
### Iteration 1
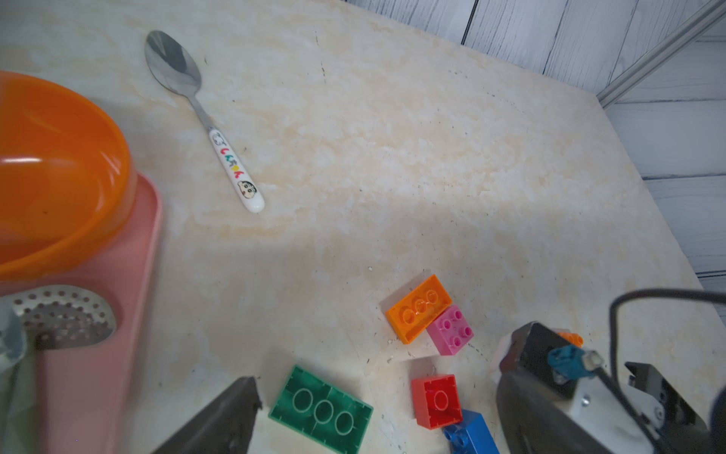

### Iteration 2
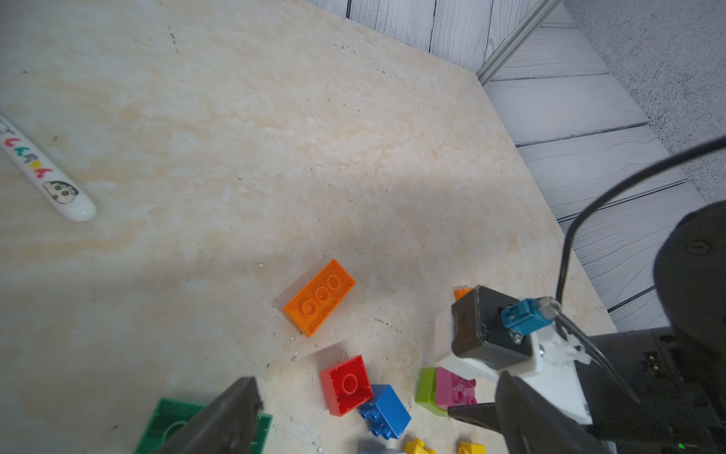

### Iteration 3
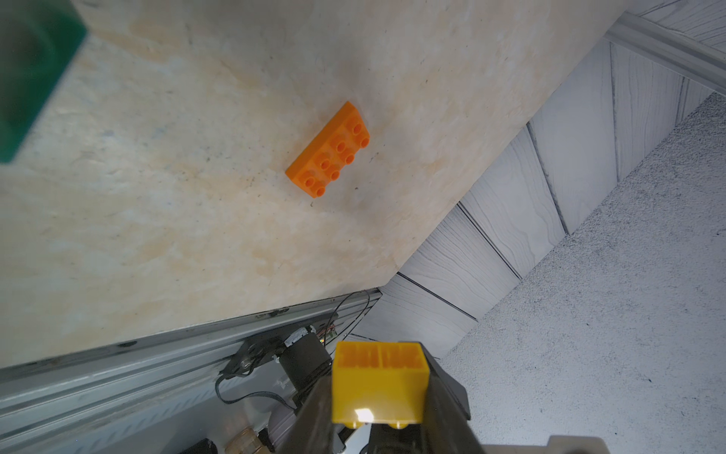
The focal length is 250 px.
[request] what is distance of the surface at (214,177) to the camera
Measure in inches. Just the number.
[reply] 6
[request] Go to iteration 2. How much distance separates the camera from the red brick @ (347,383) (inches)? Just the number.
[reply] 8
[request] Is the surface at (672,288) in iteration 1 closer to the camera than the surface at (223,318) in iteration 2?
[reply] No.
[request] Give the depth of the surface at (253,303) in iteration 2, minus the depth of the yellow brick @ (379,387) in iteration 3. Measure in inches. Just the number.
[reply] 5
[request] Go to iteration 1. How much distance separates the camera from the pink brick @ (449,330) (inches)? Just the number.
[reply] 9
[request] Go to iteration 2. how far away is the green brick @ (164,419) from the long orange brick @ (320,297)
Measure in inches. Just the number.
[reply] 5
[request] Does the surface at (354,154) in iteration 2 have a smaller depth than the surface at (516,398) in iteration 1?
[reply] No.
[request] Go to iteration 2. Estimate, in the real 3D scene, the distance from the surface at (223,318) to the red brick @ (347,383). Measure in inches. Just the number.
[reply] 4
